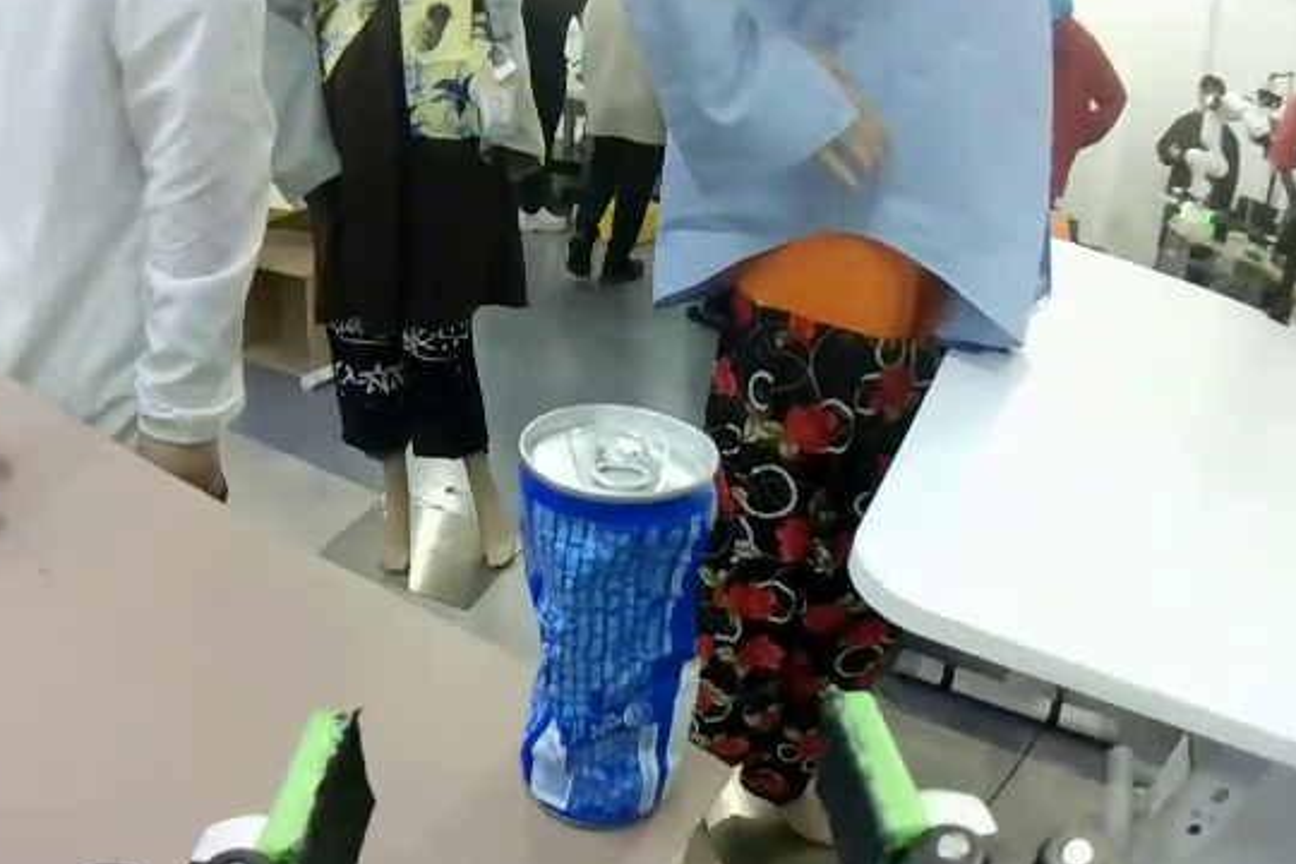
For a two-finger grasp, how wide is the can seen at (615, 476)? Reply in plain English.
Around 0.043 m across.
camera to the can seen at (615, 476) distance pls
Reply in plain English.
0.211 m, roughly.
